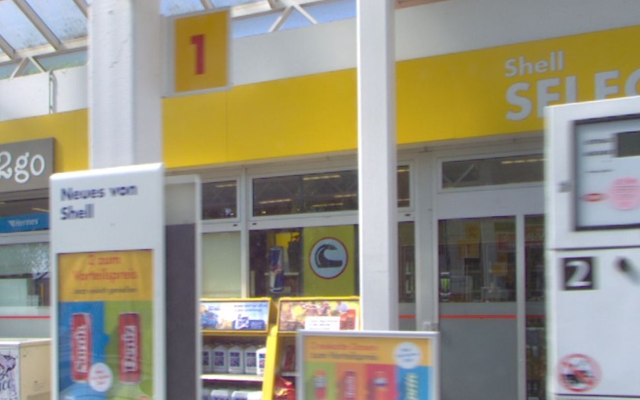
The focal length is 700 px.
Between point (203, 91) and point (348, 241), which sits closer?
point (203, 91)

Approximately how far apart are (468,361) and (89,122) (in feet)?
18.2

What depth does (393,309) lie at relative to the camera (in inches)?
251

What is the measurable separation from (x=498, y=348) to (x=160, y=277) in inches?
211

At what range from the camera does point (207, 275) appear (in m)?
2.57

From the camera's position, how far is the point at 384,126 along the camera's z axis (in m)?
6.59

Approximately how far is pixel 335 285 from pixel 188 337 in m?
5.24

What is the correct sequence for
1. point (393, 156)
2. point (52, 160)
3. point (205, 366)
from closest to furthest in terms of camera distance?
point (205, 366) < point (393, 156) < point (52, 160)

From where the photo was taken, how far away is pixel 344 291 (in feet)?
24.9

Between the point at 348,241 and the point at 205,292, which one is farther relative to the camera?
the point at 348,241

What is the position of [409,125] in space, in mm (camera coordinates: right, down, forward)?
(861, -686, 7199)

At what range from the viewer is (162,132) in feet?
8.43

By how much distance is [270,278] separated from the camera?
774 cm

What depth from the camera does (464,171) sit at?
28.5 ft

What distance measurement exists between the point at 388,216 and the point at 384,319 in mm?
904

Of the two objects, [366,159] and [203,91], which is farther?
[366,159]

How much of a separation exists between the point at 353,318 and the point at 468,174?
119 inches

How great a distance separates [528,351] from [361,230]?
204 centimetres

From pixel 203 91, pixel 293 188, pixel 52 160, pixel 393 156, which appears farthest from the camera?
pixel 293 188

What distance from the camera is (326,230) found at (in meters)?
7.84

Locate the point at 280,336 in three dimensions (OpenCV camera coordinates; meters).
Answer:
(-0.39, 1.30, 6.86)

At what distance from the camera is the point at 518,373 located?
6.93 meters

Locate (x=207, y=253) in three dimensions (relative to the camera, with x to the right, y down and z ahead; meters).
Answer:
(-0.42, 0.19, 2.58)
